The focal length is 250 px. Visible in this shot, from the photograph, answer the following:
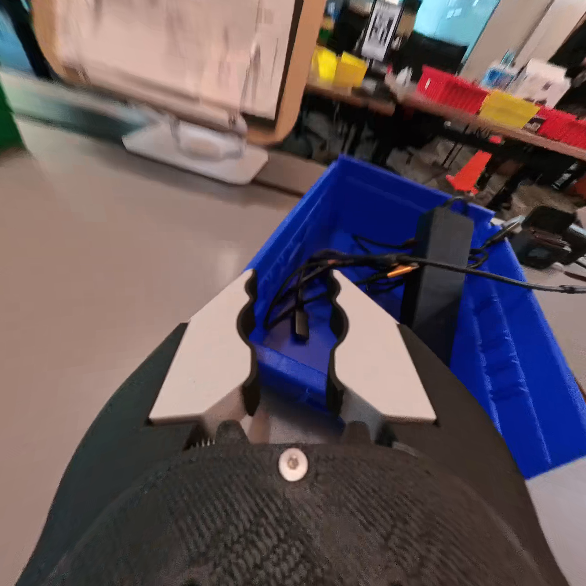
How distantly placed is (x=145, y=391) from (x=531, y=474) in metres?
0.217

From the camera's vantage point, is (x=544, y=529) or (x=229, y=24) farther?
(x=229, y=24)

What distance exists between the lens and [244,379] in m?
0.071

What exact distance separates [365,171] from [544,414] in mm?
301

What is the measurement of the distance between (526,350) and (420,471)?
20.9 centimetres

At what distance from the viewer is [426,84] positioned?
4.746 feet

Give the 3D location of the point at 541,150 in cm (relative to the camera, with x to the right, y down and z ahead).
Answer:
(144.2, -82.7, 142.8)

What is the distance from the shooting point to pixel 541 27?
4786 millimetres

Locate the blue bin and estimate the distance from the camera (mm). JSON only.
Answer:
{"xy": [507, 364], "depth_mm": 196}

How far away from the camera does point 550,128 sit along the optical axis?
1.405 meters

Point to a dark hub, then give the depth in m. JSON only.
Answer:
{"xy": [448, 239], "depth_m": 0.222}

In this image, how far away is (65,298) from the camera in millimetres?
226

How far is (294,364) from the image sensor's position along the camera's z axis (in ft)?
0.532

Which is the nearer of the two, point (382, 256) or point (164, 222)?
point (382, 256)

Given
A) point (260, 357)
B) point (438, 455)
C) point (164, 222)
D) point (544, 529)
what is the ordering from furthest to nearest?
1. point (164, 222)
2. point (544, 529)
3. point (260, 357)
4. point (438, 455)

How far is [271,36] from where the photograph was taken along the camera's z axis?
11.80 inches

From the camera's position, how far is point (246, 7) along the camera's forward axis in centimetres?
29.1

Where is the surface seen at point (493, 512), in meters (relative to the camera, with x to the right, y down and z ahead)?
(0.038, 0.041, 0.047)

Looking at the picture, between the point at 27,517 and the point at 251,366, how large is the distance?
7.19 inches
